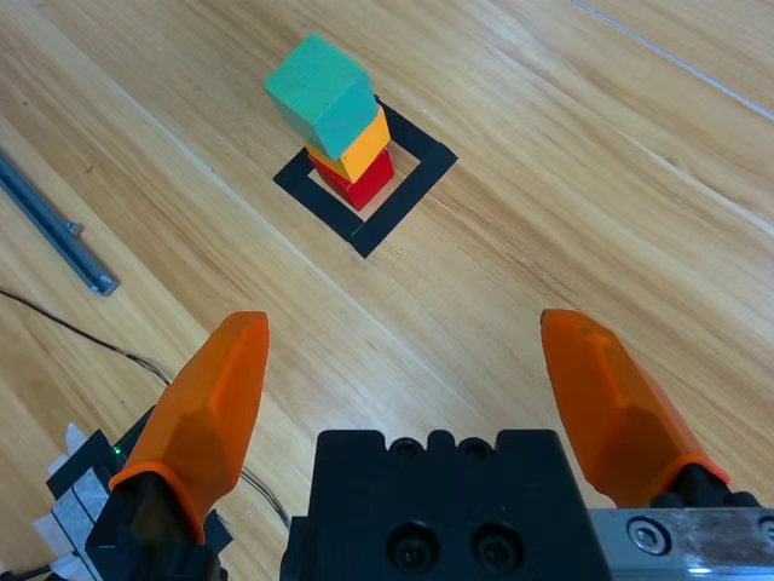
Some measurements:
> If the grey metal bar seen at (63,233) and the red cube seen at (358,193) got mixed up and traded places, where would the grey metal bar seen at (63,233) sit relative to the red cube seen at (358,193) afterward, right or left?
a) right b) left
a
> If we want the grey metal bar seen at (63,233) and the yellow cube seen at (356,160) less likely to touch, which way should the yellow cube seen at (356,160) be nudged sideways in the picture, left or right?
a) left b) right
b
